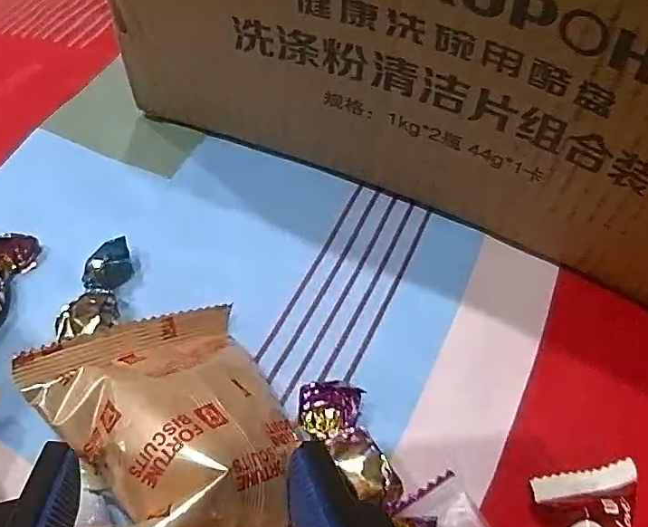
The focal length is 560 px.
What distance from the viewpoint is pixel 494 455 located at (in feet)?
0.501

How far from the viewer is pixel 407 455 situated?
0.496ft

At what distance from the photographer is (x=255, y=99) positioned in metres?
0.188

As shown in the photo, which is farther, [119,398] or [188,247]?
[188,247]

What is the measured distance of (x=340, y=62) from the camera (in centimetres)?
16.0

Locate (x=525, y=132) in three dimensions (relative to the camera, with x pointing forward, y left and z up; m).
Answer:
(0.152, -0.060, 0.038)

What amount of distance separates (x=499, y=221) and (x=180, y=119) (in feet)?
0.418

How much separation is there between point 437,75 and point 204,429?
11.2 cm

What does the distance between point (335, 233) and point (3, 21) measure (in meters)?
0.250

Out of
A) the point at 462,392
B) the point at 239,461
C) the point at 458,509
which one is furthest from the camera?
the point at 462,392

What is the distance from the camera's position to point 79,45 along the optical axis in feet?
0.835

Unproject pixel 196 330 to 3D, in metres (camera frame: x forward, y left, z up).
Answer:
(0.140, 0.033, -0.017)

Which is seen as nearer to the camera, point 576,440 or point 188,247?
point 576,440

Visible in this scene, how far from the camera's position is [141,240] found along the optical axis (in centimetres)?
18.6

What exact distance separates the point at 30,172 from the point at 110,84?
6.0cm

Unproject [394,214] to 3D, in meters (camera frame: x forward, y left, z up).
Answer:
(0.198, -0.025, 0.017)

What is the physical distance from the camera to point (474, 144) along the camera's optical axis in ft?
0.542

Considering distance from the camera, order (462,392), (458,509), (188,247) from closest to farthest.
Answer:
(458,509) → (462,392) → (188,247)

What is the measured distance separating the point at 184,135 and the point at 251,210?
4.9 cm

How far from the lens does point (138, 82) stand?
0.202m

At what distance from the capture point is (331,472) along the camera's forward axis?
10.3 centimetres

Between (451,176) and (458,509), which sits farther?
(451,176)

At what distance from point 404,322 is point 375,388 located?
0.024 metres
